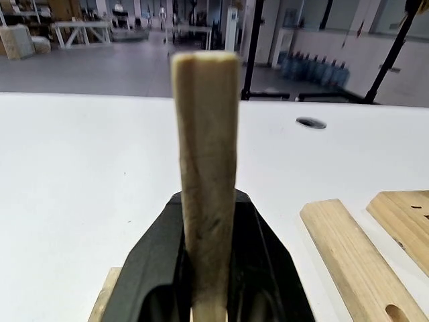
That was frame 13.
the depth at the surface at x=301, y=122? 41.4 cm.
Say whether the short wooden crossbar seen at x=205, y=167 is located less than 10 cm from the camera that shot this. Yes.
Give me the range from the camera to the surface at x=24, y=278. 14.6 cm.
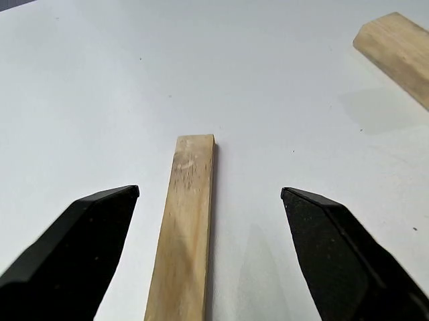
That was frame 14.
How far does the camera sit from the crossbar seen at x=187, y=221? 11.3 cm.
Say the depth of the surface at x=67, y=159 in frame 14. 16.2 cm.
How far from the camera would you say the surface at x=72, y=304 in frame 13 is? 13.5 cm.
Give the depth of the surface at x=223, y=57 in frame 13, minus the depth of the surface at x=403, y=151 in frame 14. -9.1 cm.
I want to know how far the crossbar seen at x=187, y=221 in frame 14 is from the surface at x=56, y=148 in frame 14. 13.9 cm.
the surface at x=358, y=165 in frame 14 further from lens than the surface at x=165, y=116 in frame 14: No.
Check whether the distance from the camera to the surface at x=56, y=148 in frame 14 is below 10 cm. No.
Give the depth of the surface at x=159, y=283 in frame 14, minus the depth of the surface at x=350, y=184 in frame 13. -16.4 cm.
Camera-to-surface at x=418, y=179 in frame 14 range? 12.5 cm.
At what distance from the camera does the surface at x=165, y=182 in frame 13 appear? 24.0 cm.
